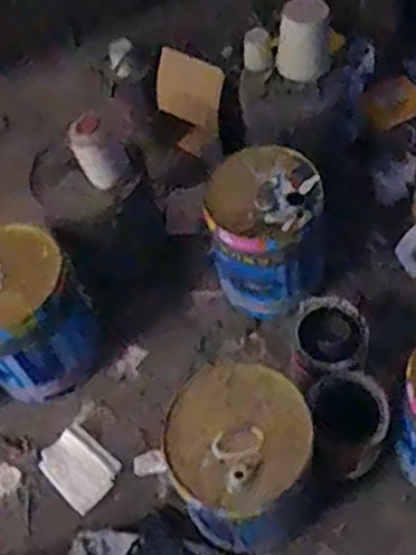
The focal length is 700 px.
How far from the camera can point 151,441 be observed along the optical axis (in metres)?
1.577

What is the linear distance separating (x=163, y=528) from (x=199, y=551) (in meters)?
0.089

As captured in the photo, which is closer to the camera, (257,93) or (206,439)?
(206,439)

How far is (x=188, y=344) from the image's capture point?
174.5 centimetres

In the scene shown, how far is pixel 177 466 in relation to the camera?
1.218 m

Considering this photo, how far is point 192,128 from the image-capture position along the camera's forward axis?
1924 millimetres

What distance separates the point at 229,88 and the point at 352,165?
0.395m

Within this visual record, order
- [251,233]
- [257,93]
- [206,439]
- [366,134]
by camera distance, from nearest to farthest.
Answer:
[206,439] < [251,233] < [257,93] < [366,134]

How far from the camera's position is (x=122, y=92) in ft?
6.301

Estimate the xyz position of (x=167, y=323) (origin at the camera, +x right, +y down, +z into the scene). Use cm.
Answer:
(-9.7, 11.1, 174.0)

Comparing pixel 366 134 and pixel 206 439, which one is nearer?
pixel 206 439

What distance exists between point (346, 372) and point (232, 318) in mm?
372

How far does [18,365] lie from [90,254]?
409 mm

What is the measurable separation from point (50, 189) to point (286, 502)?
0.865m

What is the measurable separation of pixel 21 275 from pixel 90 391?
1.220ft

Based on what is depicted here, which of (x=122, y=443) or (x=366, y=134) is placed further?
(x=366, y=134)

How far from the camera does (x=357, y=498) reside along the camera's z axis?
1.467 meters

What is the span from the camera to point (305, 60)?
166.4cm

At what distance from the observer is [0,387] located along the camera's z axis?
1.612 m

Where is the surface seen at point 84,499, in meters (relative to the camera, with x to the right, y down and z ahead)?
(-0.259, 0.469, 1.552)

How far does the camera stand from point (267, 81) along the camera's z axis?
5.599 ft

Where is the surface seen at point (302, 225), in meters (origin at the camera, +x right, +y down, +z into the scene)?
(0.207, -0.114, 1.507)

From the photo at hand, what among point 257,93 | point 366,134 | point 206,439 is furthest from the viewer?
point 366,134
